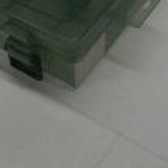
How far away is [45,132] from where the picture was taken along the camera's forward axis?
0.755 feet

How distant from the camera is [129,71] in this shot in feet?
0.836

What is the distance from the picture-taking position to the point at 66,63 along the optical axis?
0.730 feet

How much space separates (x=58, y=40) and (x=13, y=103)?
6.2 cm

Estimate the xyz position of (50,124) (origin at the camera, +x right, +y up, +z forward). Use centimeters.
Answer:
(-2.3, -2.6, 23.4)

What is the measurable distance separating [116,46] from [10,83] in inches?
3.20

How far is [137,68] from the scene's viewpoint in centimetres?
25.6

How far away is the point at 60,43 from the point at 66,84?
0.153 ft

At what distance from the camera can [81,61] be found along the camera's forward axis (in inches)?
8.86

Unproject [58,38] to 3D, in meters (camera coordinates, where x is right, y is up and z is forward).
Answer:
(-0.015, 0.026, 0.209)

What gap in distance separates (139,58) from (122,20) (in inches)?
1.41

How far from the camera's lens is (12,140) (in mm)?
228

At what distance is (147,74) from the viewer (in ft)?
0.828

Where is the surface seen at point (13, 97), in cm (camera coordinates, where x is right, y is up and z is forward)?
(-4.9, -1.0, 24.7)

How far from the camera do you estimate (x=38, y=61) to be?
0.773 ft

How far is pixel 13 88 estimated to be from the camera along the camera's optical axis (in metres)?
0.251

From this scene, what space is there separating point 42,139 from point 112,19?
0.088 m

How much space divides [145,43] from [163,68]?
0.99 inches
